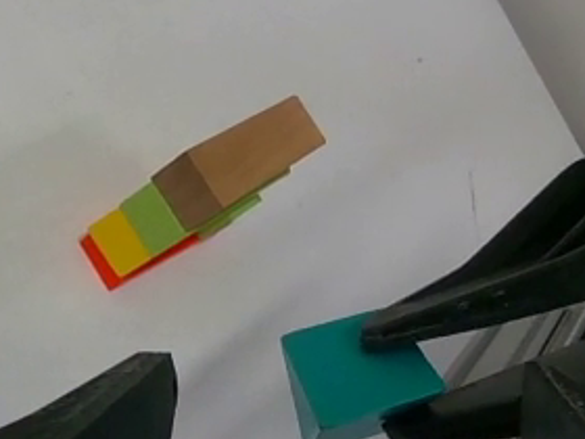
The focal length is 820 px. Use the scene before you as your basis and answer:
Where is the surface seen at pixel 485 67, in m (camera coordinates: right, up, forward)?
(0.166, 0.129, 0.699)

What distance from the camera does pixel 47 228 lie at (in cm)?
35.5

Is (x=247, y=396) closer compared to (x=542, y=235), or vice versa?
(x=542, y=235)

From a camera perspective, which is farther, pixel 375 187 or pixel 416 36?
pixel 416 36

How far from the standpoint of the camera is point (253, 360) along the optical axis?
40.2 cm

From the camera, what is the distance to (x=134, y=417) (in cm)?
12.8

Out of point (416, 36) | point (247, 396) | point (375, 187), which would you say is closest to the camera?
point (247, 396)

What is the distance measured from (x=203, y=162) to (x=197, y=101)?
146mm

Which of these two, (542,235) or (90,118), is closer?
(542,235)

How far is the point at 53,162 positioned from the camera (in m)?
0.371

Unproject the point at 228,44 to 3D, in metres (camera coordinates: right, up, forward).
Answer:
(-0.035, 0.098, 0.481)

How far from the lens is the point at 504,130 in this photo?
68.0cm

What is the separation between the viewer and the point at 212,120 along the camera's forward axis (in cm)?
44.8

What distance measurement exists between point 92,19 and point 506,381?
0.323 metres

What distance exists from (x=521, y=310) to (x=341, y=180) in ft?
1.159

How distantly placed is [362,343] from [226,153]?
161mm

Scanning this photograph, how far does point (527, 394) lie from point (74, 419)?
0.072 metres

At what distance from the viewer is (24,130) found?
1.208 feet

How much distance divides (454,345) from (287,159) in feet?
0.766

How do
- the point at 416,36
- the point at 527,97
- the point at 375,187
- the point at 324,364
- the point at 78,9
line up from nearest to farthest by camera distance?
the point at 324,364
the point at 78,9
the point at 375,187
the point at 416,36
the point at 527,97

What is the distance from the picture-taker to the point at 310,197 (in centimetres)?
47.8

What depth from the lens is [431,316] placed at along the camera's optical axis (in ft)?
0.515

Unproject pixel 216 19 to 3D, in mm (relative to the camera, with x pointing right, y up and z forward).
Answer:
(-42, 113, 483)
